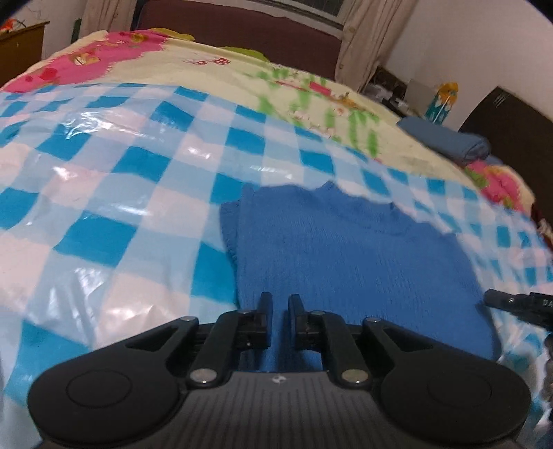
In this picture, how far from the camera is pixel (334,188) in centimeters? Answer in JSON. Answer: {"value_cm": 31.6}
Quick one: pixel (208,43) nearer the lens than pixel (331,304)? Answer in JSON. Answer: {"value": false}
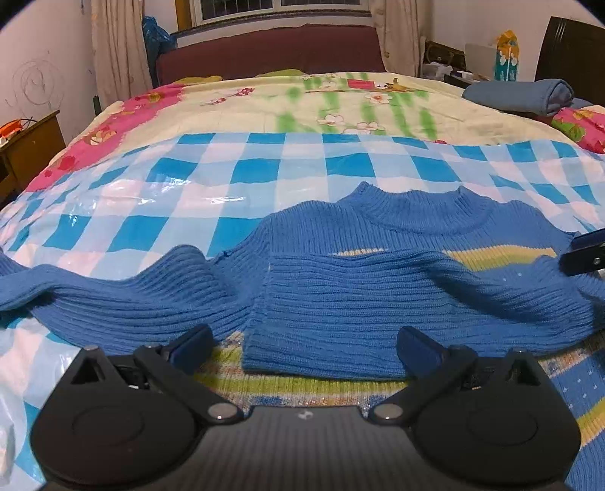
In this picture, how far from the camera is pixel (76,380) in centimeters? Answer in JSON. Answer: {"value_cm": 6.2}
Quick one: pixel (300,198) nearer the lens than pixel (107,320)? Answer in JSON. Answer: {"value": false}
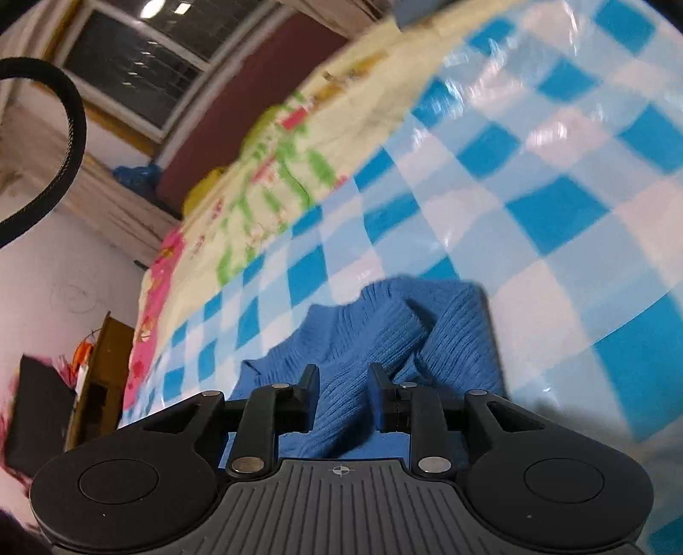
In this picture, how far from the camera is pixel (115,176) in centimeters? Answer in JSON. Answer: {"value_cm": 172.1}
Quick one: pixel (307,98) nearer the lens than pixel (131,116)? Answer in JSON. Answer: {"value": true}
